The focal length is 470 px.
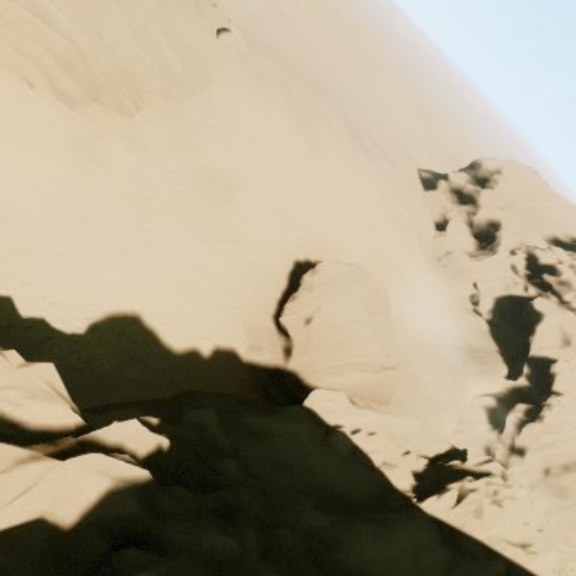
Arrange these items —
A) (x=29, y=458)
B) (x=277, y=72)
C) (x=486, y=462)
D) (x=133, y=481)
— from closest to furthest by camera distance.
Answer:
(x=29, y=458) → (x=133, y=481) → (x=486, y=462) → (x=277, y=72)

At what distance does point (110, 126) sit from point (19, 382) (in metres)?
22.2

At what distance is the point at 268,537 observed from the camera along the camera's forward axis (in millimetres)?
9224

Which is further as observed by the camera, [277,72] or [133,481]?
[277,72]

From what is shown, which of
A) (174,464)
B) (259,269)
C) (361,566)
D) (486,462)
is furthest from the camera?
(259,269)

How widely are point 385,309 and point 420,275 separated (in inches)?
871

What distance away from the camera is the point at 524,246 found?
63339 mm

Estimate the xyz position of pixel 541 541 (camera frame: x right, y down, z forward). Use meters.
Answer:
(8.78, 8.75, 15.24)

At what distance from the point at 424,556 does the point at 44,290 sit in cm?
1824

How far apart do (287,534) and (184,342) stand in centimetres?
1572

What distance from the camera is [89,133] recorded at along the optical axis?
25.4 meters

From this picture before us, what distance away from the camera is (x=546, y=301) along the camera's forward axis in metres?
54.9

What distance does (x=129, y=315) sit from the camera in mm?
23264

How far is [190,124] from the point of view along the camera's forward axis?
30980 mm

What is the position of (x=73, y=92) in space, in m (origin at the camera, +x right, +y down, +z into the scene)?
(-10.56, -9.75, 24.69)

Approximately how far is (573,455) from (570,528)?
5.79 m

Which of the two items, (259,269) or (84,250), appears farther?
(259,269)

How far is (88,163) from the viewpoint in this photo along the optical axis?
24894mm

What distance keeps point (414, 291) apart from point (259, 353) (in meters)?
25.2

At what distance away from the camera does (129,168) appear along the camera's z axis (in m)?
26.5

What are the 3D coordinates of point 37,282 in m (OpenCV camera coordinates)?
(-10.65, -0.20, 21.23)

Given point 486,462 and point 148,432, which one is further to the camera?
point 486,462

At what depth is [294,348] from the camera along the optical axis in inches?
1095
